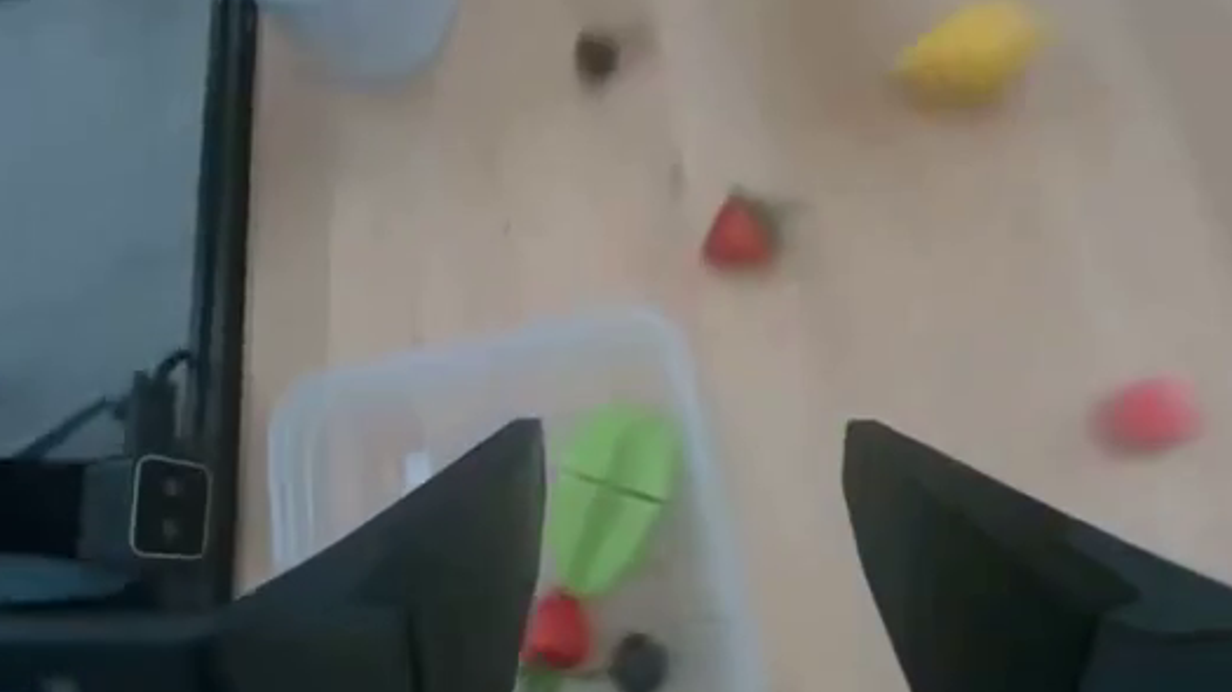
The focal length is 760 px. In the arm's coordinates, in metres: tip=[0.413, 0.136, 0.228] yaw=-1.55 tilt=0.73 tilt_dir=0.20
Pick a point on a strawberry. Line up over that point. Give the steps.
Strawberry: at (742, 228)
Going straight down, the gripper lands at: (740, 575)
Offset right in the picture ≈ 0.010 m
Offset up in the picture ≈ 0.153 m
Picture right, in the arm's axes = (cos(yaw), sin(yaw)) = (cos(-1.55), sin(-1.55)) = (0.021, -1.000)
Picture up, in the arm's axes = (-sin(yaw), cos(yaw)) = (1.000, 0.021)
Move = offset right × picture right + offset up × picture up = 0.010 × (0.021, -1.000) + 0.153 × (1.000, 0.021) = (0.153, -0.007) m
Target = tip + move = (0.413, 0.136) + (0.153, -0.007) = (0.566, 0.129) m
Distance to move = √(0.153² + (-0.007)²) = 0.153 m
Lined up to begin with (within 0.02 m)? 0.153 ≥ 0.02, so no
